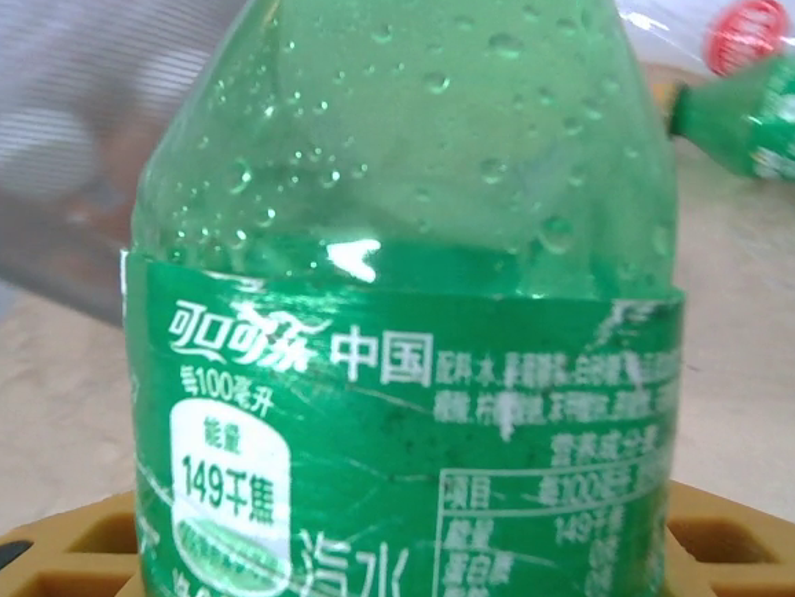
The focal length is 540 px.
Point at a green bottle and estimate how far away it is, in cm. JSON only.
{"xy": [781, 120], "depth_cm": 25.3}
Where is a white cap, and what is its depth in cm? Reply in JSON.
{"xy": [39, 152], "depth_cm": 21.2}
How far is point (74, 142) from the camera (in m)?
0.218
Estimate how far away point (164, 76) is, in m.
0.232
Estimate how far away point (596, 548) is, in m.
0.050
